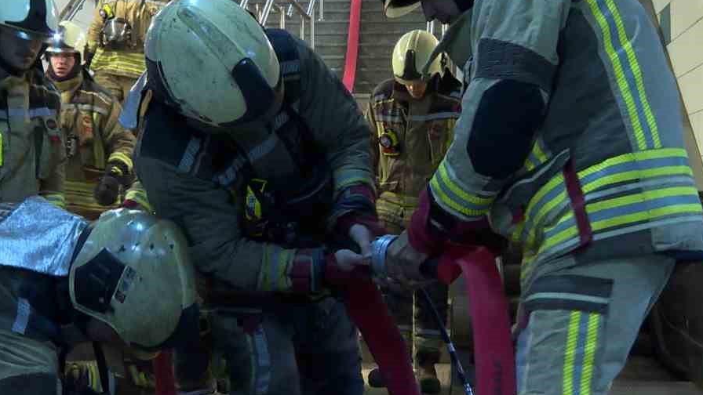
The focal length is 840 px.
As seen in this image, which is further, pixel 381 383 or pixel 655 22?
pixel 655 22

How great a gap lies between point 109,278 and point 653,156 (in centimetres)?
109

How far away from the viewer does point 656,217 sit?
1.62 m

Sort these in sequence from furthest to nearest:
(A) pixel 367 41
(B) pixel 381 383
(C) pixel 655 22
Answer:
(A) pixel 367 41, (C) pixel 655 22, (B) pixel 381 383

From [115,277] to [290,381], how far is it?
0.61 metres

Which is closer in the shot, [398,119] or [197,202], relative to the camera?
[197,202]

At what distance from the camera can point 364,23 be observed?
29.7ft

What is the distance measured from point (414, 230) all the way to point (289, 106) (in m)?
0.57

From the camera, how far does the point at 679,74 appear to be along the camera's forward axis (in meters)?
5.55

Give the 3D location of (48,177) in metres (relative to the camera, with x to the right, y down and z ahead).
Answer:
(-1.30, -0.09, 3.55)

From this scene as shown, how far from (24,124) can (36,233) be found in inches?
67.3

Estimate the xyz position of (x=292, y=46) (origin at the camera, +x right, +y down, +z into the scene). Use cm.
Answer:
(-16, -41, 222)

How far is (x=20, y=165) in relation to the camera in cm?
331

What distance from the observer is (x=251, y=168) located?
7.04 feet

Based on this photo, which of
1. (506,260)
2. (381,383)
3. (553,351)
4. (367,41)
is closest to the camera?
(553,351)

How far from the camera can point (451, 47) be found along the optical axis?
77.2 inches

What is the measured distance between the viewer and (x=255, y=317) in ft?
6.95

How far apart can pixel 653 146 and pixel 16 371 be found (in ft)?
4.29

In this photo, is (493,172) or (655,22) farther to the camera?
(655,22)

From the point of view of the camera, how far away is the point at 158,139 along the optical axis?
207 centimetres

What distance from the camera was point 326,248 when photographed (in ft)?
7.17

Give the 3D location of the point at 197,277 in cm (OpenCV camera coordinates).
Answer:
(-38, 20, 205)

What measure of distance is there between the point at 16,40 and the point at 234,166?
1525 mm
